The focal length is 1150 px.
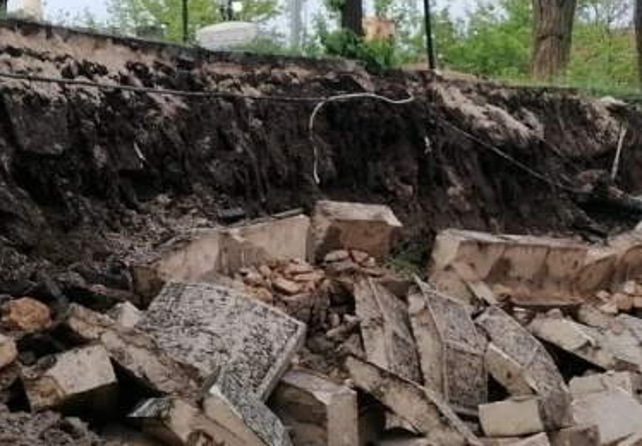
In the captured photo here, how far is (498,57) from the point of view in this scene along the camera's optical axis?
2745 centimetres

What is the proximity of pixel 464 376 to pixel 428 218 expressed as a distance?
104 inches

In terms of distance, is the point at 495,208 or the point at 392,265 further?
the point at 495,208

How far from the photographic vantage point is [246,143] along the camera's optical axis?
7658mm

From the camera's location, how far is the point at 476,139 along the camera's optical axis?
394 inches

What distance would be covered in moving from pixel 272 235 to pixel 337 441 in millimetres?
1942

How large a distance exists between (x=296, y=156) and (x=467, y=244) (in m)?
1.35

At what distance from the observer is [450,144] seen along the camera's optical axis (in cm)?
966

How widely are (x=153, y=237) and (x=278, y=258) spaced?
79 centimetres

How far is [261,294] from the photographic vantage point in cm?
625

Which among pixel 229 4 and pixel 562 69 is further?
pixel 229 4

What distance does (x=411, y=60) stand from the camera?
596 inches

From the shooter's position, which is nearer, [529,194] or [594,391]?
[594,391]

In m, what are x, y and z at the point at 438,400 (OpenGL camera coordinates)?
(0.55, -0.84, -5.54)

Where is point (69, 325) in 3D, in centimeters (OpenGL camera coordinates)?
(-103, -42, -466)

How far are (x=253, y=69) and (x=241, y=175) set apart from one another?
1.09m

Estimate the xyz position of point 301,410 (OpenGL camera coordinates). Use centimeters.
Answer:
(-9, -83, -508)

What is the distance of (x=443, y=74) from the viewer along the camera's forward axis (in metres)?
11.1

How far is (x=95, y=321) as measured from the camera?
4.70 m

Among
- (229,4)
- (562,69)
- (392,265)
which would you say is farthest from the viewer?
(229,4)

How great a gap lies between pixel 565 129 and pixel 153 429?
27.0 ft

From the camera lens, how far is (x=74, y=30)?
6.80m

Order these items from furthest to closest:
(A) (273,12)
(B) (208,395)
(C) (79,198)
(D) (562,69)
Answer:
1. (A) (273,12)
2. (D) (562,69)
3. (C) (79,198)
4. (B) (208,395)
